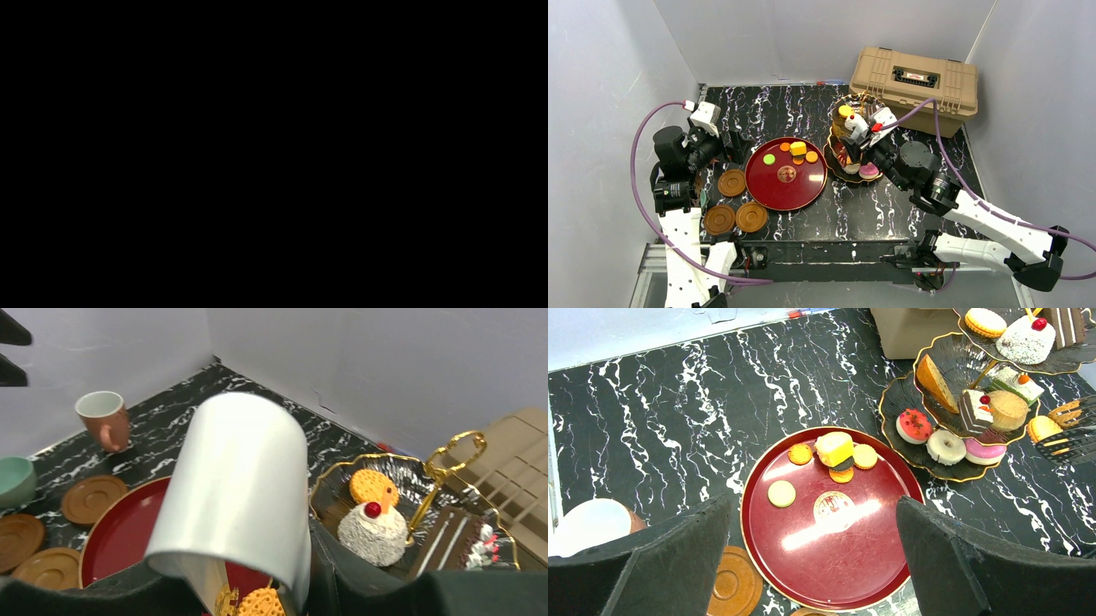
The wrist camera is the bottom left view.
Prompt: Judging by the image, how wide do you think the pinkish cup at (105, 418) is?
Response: 8.1 cm.

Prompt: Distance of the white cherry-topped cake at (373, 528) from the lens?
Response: 24.9 cm.

